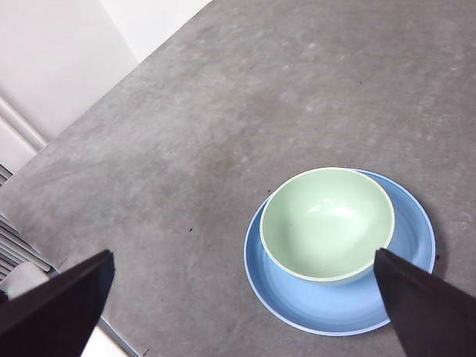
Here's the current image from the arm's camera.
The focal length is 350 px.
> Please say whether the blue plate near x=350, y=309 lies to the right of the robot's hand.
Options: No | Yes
Yes
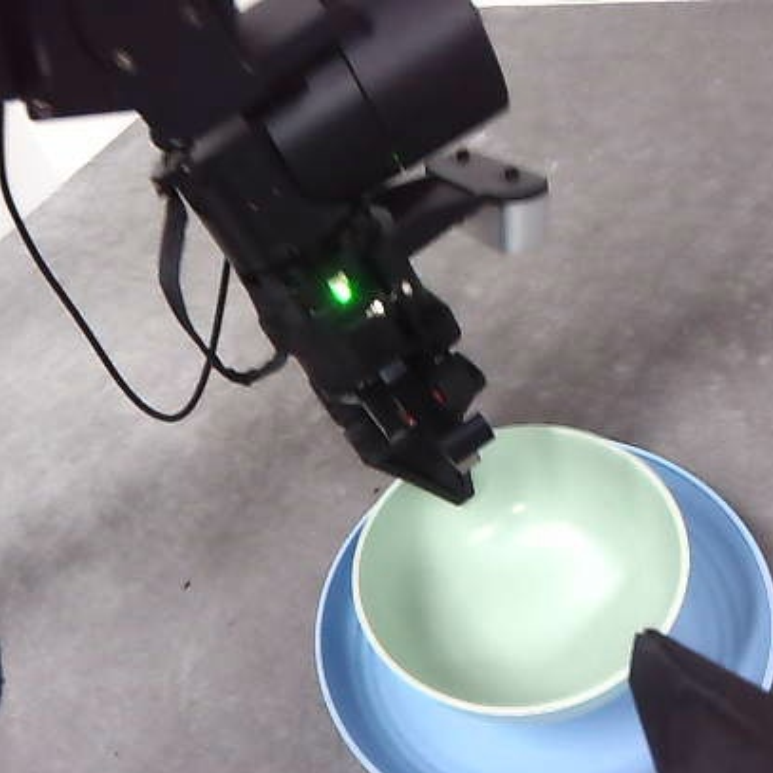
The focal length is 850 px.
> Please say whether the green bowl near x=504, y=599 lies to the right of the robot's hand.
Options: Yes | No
Yes
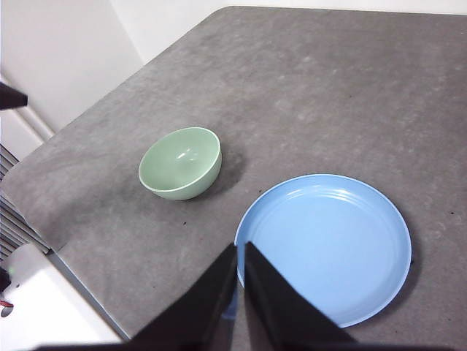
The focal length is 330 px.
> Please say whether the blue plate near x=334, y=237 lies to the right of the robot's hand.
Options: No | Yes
Yes
